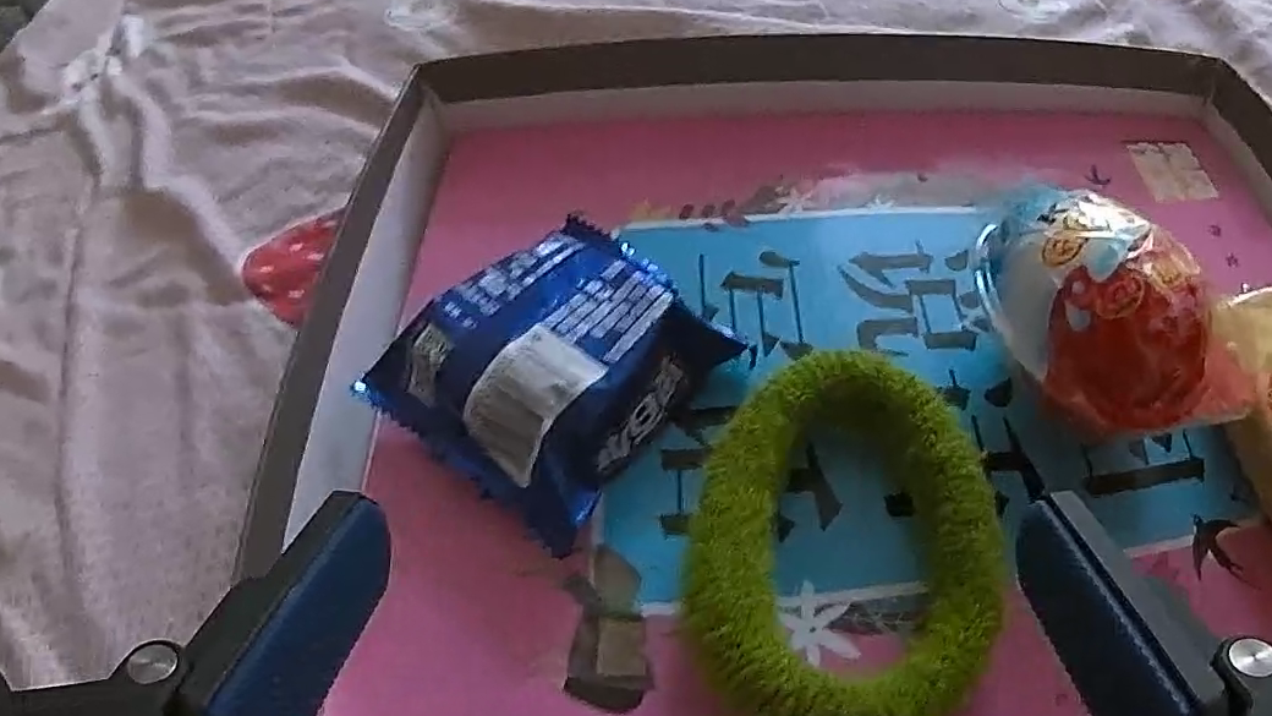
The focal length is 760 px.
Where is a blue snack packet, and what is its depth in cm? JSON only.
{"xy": [541, 371], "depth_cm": 15.8}
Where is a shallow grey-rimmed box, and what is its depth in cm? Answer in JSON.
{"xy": [324, 426], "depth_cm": 16.2}
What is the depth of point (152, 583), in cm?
14.5
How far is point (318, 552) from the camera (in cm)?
8.8
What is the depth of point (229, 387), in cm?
18.8
